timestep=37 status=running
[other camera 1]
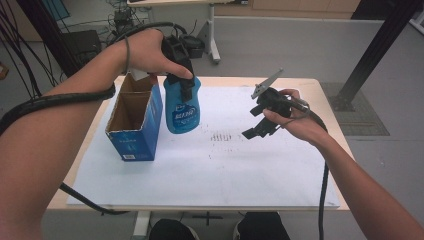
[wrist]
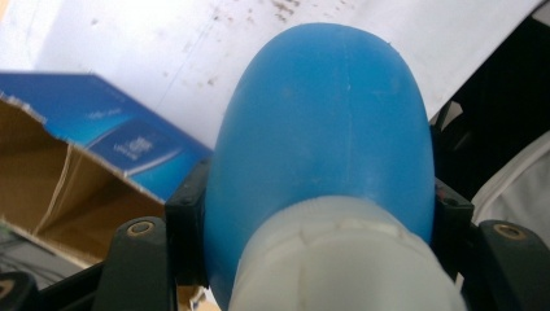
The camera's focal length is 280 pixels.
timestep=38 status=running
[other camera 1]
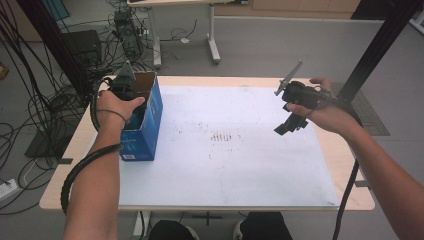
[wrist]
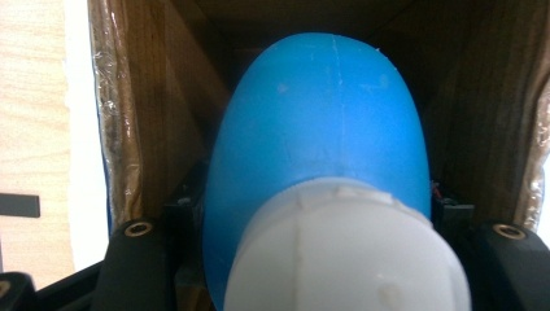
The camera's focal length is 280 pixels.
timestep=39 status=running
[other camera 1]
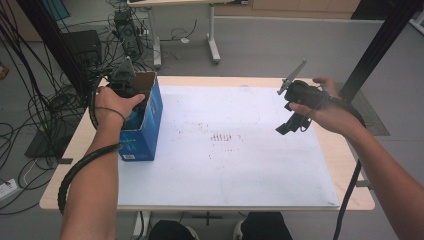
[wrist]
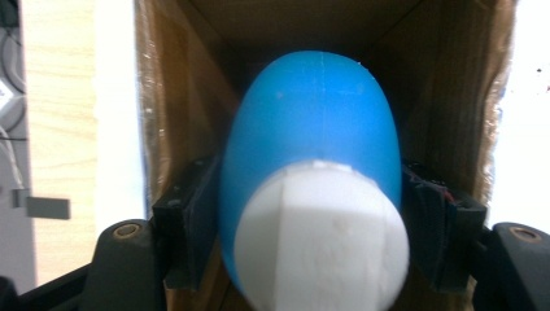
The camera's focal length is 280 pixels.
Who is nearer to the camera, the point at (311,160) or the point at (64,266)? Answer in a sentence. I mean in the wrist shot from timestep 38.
Pretty sure it's the point at (311,160).
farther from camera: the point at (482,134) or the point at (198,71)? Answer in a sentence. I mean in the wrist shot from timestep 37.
The point at (482,134) is farther.
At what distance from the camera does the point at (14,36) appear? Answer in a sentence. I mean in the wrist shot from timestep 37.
That's 34.9 cm.
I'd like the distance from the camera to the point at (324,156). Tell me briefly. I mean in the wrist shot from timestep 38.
Close to 7.1 cm.
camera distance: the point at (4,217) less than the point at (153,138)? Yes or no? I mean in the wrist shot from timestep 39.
No
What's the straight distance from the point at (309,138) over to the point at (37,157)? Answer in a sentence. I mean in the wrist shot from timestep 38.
They're about 28.7 cm apart.
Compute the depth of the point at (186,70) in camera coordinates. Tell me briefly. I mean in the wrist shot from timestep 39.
10.5 cm.
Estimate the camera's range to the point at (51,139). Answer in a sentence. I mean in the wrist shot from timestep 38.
Its depth is about 24.8 cm.
